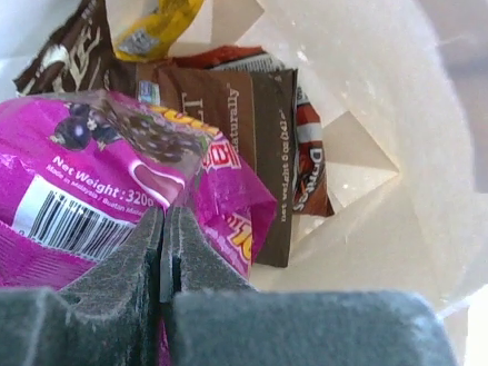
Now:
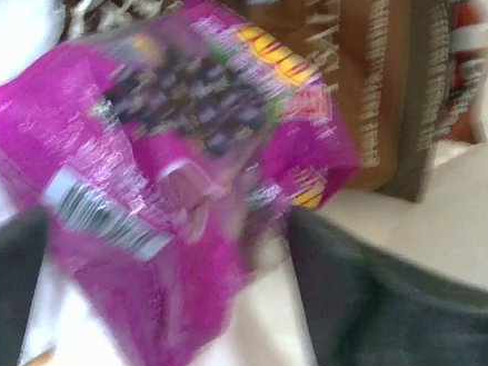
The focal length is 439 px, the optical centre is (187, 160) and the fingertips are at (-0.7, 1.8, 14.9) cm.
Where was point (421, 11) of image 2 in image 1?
[269, 114]
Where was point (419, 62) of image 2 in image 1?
[273, 152]
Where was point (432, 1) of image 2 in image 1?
[276, 107]
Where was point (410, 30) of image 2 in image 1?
[255, 130]
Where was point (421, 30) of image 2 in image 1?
[270, 128]
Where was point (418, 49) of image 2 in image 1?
[267, 145]
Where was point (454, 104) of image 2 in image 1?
[304, 184]
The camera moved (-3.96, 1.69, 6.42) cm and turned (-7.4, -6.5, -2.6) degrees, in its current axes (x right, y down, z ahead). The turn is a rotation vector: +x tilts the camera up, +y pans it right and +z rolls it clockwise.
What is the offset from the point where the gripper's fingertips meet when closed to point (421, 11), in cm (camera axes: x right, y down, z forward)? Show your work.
In image 1: (269, 114)
Lens distortion: small
With the camera's turn undone = (269, 114) rotated by (7.4, 6.5, 2.6) degrees = (328, 58)
Shift in x = 328 − 421 = -93 px
Pixels from centre = 328 − 187 = 141 px
Depth = (focal length × move right − pixels from centre × move ahead) ÷ shift = (439 × (-3.96) − 141 × 6.42) ÷ (-93) = (-1738.44 − 905.22) ÷ (-93) = -2643.66 ÷ (-93) = 28.4 cm
Right of the camera ≈ 15.3 cm
Down from the camera ≈ -9.7 cm
From the fingertips = (right, down, depth) − fingertips = (15.3, -9.7, 28.4) − (-0.7, 1.8, 14.9) = (16.0, -11.5, 13.5) cm
Between the fingers? no
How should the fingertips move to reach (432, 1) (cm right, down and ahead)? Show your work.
In image 1: (276, 107)
Lens distortion: small
With the camera's turn undone = (276, 107) rotated by (7.4, 6.5, 2.6) degrees = (336, 51)
Shift in x = 336 − 432 = -96 px
Pixels from centre = 336 − 187 = 149 px
Depth = (focal length × move right − pixels from centre × move ahead) ÷ shift = (439 × (-3.96) − 149 × 6.42) ÷ (-96) = (-1738.44 − 956.58) ÷ (-96) = -2695.02 ÷ (-96) = 28.1 cm
Right of the camera ≈ 15.9 cm
Down from the camera ≈ -10.3 cm
From the fingertips = (right, down, depth) − fingertips = (15.9, -10.3, 28.1) − (-0.7, 1.8, 14.9) = (16.6, -12.1, 13.2) cm
Between the fingers? no
